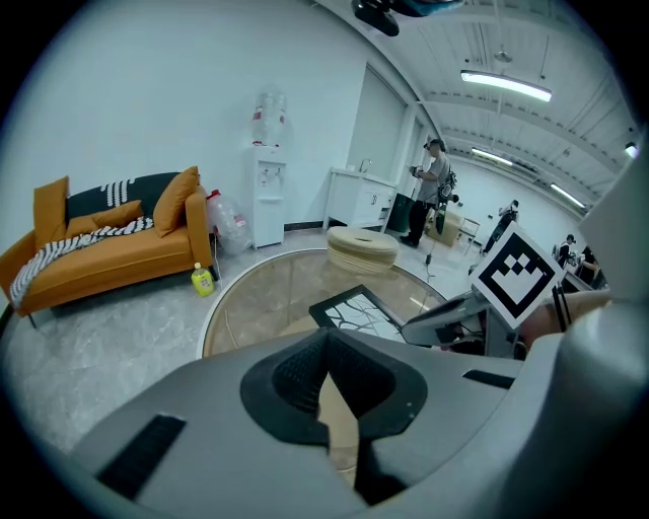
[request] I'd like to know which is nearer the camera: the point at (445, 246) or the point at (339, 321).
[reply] point at (339, 321)
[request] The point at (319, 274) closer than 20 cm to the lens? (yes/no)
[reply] no
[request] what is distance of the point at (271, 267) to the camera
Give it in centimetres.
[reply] 41.4
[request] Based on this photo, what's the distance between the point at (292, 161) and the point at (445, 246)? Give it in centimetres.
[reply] 314.9
